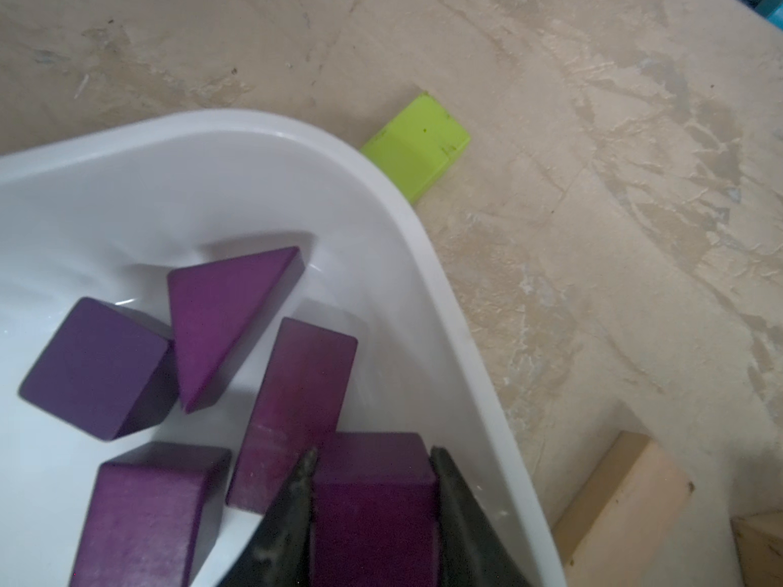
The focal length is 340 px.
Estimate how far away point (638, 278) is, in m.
0.167
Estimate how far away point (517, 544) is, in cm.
7.9
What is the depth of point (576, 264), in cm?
16.4
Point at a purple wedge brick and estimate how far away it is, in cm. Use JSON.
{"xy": [376, 486], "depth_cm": 7.6}
